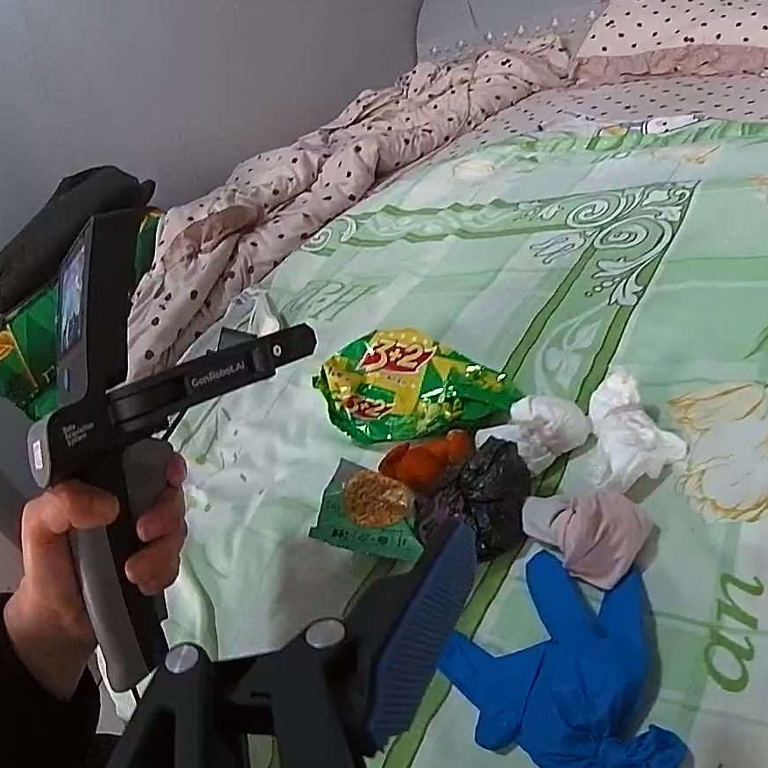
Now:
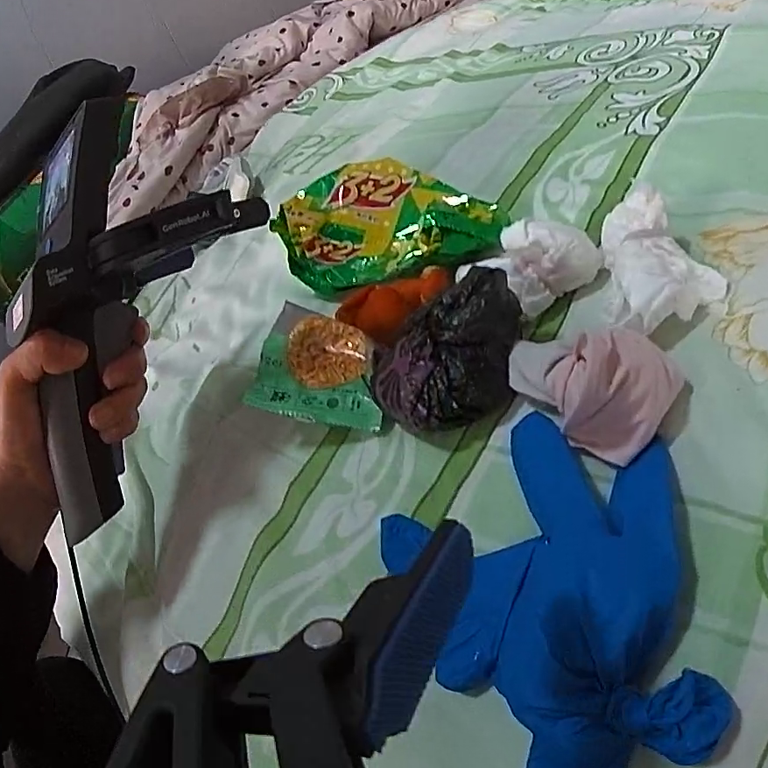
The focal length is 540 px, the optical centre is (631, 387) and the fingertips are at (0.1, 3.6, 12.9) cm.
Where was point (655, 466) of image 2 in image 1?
[631, 588]
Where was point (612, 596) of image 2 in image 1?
[599, 675]
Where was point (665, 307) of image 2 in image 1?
[638, 470]
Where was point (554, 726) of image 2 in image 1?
[562, 767]
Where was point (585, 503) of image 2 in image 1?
[580, 614]
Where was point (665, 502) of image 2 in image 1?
[638, 613]
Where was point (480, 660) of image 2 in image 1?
[508, 726]
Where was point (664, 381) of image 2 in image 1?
[636, 528]
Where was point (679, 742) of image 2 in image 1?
out of view
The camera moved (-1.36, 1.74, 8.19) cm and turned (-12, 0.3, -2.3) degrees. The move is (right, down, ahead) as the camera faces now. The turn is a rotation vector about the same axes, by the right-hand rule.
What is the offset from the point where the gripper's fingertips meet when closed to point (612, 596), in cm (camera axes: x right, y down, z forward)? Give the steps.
Match in image 1: (599, 675)
Lens distortion: too large to triangulate
Depth ≈ 15.5 cm
Right of the camera ≈ -0.6 cm
Down from the camera ≈ 6.3 cm
Offset = (right, down, depth) - fingertips = (-0.6, 6.3, 15.5) - (0.1, 3.6, 12.9) = (-0.7, 2.7, 2.6) cm
Between the fingers? no
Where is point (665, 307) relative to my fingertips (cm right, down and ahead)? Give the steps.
Match in image 1: (638, 470)
Lens distortion: small
Corrected for the turn = (638, 470) rotated by (12, -0.3, 2.3) degrees = (634, 356)
Disparity in y = 356 - 307 = 49 px
Pixels from centre = 356 - 387 = -31 px
Depth = (focal length · move down - pixels from centre · move ahead) / disparity = (540 · 1.74 - (-31) · 8.19) / 49 = (939.6 - (-253.89)) / 49 = 1193.49 / 49 = 24.4 cm
Right of the camera = (x - centre x) · depth / focal length = (665 - 631) · 24.4 / 540 = 1.5 cm
Down from the camera = (y - centre y) · depth / focal length = (307 - 387) · 24.4 / 540 = -3.6 cm
Offset = (right, down, depth) - fingertips = (1.5, -3.6, 24.4) - (0.1, 3.6, 12.9) = (1.4, -7.2, 11.5) cm
Between the fingers? no
